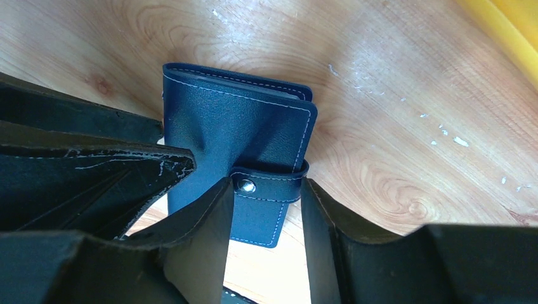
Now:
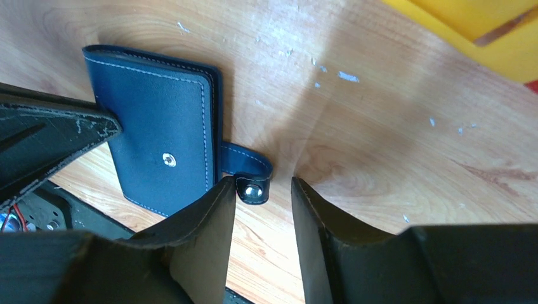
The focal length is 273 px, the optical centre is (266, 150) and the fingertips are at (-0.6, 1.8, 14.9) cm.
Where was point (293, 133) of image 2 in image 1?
[392, 174]
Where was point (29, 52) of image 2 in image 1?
[90, 39]
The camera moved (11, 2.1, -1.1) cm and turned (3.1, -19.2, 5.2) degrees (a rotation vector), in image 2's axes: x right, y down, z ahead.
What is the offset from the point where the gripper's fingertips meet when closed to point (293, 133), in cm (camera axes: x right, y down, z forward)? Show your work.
Match in image 1: (392, 174)
Lens distortion: small
Without the rotation = (392, 174) rotated by (-3.1, 19.2, -5.2) degrees = (534, 178)
Disparity in x = 534 − 293 = 241 px
Pixels from centre = 534 − 266 = 268 px
Depth = (focal length × move right − pixels from centre × move ahead) / disparity = (273 × 11 − 268 × (-1.1)) / 241 = (3003 − (-294.8)) / 241 = 3297.8 / 241 = 13.7 cm
Right of the camera = (x − centre x) × depth / focal length = (293 − 266) × 13.7 / 273 = 1.4 cm
Down from the camera = (y − centre y) × depth / focal length = (133 − 150) × 13.7 / 273 = -0.9 cm
Offset = (right, down, depth) − fingertips = (1.4, -0.9, 13.7) − (-0.6, 1.8, 14.9) = (2.0, -2.7, -1.2) cm
Is that point where the fingertips would close? no
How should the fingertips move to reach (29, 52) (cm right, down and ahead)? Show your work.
Match in image 1: (90, 39)
Lens distortion: small
Without the rotation = (90, 39) rotated by (-3.1, 19.2, -5.2) degrees = (195, 80)
Disparity in x = 195 − 29 = 166 px
Pixels from centre = 195 − 266 = -71 px
Depth = (focal length × move right − pixels from centre × move ahead) / disparity = (273 × 11 − (-71) × (-1.1)) / 166 = (3003 − 78.1) / 166 = 2924.9 / 166 = 17.6 cm
Right of the camera ≈ -15.5 cm
Down from the camera ≈ -6.4 cm
Offset = (right, down, depth) − fingertips = (-15.5, -6.4, 17.6) − (-0.6, 1.8, 14.9) = (-14.9, -8.2, 2.7) cm
Is that point where the fingertips would close? no
